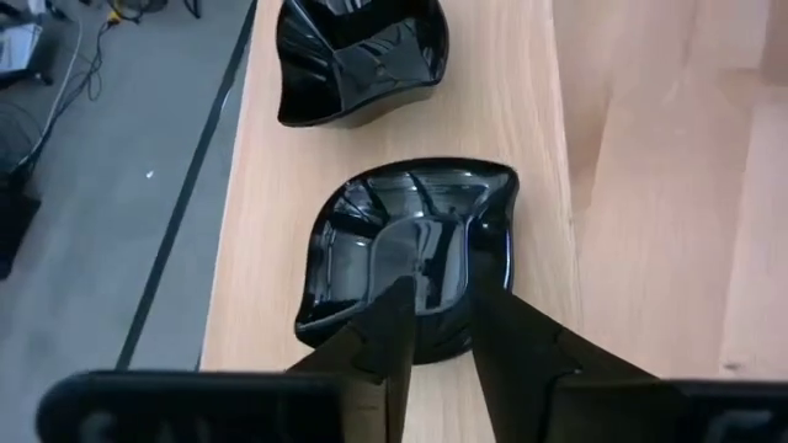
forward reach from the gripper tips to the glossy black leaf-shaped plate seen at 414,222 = 6 centimetres
